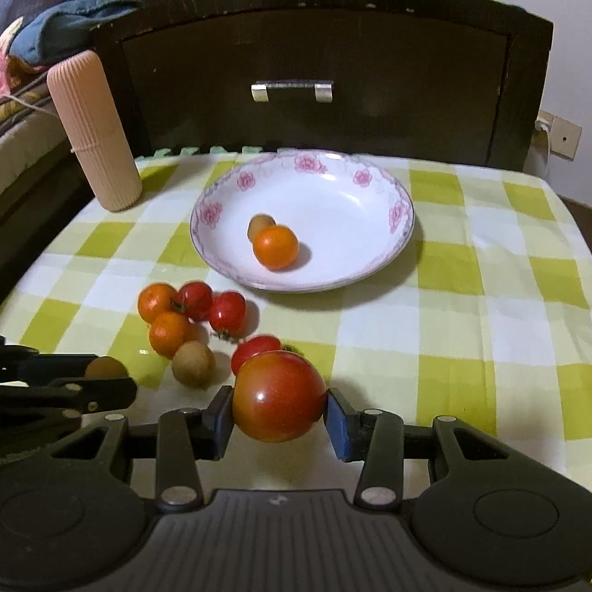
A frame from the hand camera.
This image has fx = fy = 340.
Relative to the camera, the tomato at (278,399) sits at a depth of 4.7 inches.
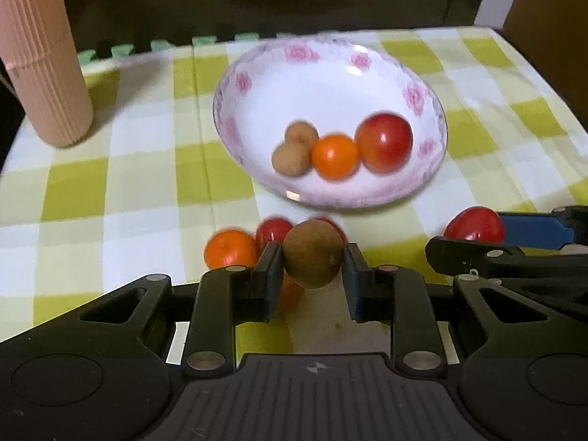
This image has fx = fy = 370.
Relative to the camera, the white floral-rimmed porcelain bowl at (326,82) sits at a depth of 12.9 inches.
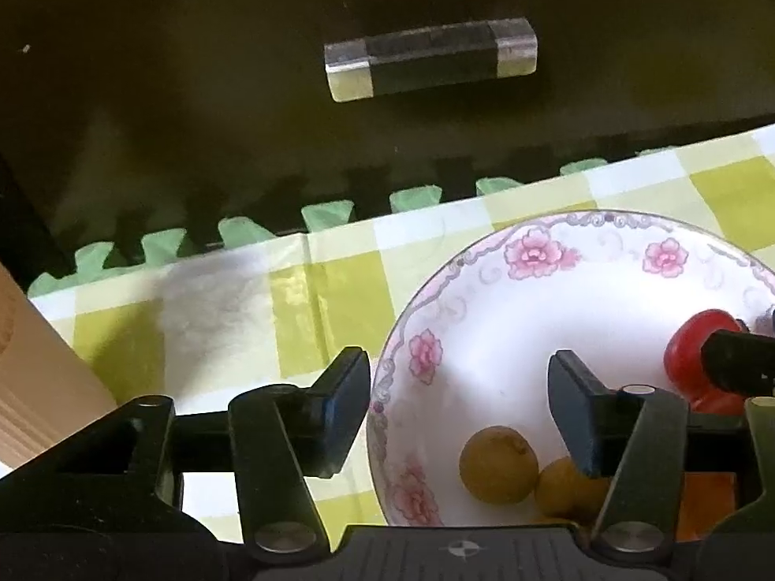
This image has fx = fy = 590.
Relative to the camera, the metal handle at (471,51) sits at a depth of 9.3 inches.
